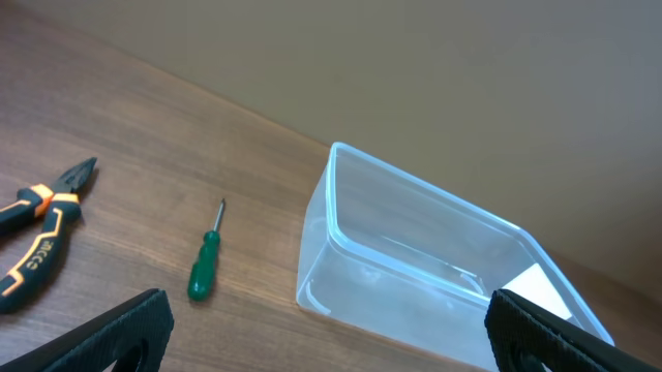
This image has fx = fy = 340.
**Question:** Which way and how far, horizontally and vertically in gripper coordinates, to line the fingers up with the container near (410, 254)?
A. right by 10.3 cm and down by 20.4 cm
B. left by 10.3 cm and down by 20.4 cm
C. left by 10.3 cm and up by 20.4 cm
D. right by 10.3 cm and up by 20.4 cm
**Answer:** A. right by 10.3 cm and down by 20.4 cm

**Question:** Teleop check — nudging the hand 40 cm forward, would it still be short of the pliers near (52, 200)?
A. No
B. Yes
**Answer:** A. No

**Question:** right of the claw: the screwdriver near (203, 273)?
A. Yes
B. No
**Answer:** B. No

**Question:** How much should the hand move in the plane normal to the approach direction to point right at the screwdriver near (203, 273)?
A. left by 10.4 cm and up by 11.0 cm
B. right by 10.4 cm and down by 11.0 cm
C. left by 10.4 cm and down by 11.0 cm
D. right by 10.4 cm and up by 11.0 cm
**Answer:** C. left by 10.4 cm and down by 11.0 cm

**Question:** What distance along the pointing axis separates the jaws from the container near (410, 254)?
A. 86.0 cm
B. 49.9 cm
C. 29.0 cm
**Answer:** C. 29.0 cm

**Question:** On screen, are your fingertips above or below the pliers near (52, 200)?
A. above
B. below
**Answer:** B. below

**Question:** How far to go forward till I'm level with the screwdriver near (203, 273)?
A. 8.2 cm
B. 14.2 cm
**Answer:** B. 14.2 cm

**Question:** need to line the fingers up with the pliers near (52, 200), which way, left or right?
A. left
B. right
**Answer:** A. left

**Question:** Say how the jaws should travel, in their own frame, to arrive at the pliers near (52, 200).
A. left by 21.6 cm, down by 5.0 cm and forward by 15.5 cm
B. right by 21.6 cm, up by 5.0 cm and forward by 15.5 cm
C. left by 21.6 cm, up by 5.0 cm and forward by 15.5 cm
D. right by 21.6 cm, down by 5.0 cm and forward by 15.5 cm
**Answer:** A. left by 21.6 cm, down by 5.0 cm and forward by 15.5 cm

